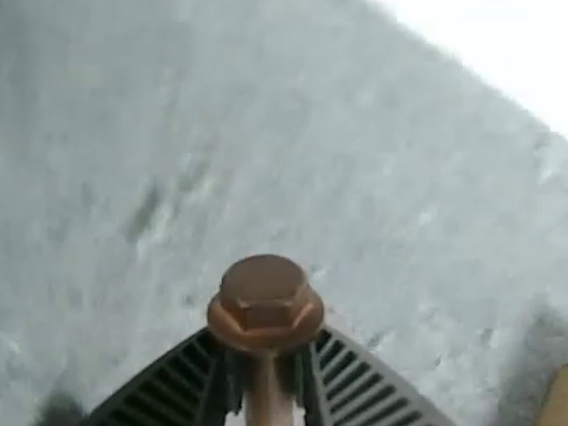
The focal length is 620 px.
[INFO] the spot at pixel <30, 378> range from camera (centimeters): 30.6
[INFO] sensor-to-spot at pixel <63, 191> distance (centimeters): 34.0
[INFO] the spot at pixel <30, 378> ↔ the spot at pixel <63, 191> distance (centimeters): 10.1
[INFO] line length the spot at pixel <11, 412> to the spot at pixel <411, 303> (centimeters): 23.2
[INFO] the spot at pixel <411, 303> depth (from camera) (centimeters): 38.2
